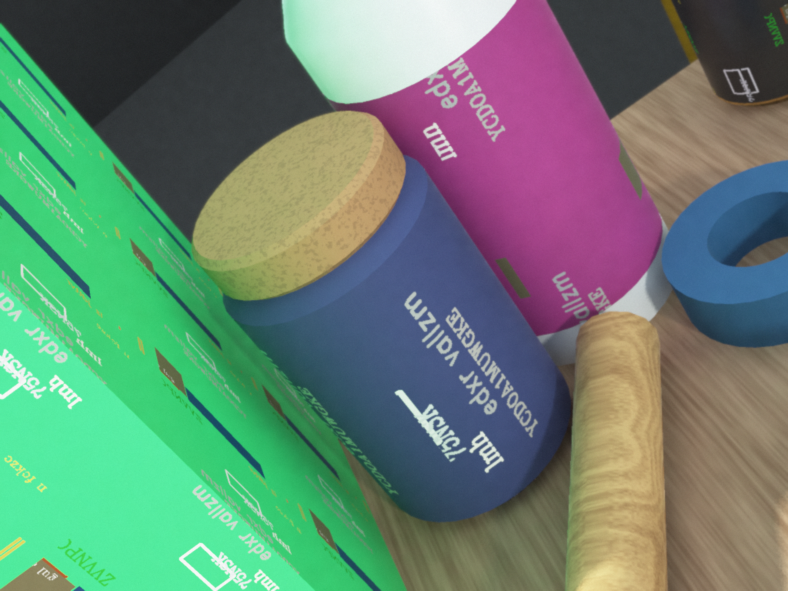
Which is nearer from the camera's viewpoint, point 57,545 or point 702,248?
point 57,545

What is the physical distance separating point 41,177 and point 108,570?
0.310 feet

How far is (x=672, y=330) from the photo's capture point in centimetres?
34.5

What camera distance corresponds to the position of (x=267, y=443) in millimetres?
286

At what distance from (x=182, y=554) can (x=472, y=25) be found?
0.16 meters

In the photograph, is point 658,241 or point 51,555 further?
point 658,241

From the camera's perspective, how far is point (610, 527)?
0.27m

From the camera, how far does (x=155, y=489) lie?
0.691ft

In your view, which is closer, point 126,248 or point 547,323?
point 126,248

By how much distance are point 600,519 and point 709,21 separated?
195 millimetres

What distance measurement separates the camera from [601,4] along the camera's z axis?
1.91 meters

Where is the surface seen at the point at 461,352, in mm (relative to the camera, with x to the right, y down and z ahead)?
(18, 15, 297)

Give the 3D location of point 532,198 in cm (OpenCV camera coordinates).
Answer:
(4.0, -2.8, 32.0)

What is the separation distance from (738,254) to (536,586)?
12.6 centimetres

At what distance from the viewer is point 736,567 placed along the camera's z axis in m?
0.27

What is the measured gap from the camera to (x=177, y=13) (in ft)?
9.91

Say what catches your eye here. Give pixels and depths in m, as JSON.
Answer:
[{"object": "jar", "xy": [384, 316], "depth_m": 0.282}]

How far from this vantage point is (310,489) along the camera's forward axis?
0.30 metres
